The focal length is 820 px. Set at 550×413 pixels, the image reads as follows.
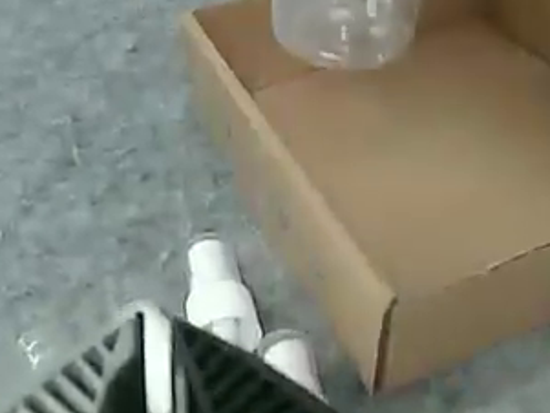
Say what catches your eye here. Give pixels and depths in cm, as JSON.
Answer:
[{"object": "box floor", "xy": [457, 139], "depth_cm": 36.5}]

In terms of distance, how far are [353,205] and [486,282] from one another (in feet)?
0.320

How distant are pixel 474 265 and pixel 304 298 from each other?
0.220 ft

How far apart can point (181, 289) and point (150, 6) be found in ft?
0.712

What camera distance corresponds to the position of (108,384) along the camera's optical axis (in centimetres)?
10.9

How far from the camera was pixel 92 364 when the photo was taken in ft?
0.372

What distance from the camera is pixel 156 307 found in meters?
0.309

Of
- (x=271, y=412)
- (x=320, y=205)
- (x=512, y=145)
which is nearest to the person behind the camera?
(x=271, y=412)

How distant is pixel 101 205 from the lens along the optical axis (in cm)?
35.1

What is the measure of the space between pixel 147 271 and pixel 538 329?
0.476ft

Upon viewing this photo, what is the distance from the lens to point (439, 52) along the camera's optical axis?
409 millimetres

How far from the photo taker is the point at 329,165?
35.8 centimetres

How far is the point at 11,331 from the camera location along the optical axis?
12.03 inches

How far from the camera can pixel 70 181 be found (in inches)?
14.29

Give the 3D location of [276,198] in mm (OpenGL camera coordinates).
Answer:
(1, 3, -299)

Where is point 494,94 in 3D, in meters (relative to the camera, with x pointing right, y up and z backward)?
(0.101, 0.052, -0.384)

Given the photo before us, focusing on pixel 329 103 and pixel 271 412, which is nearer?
pixel 271 412

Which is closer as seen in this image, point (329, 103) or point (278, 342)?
point (278, 342)
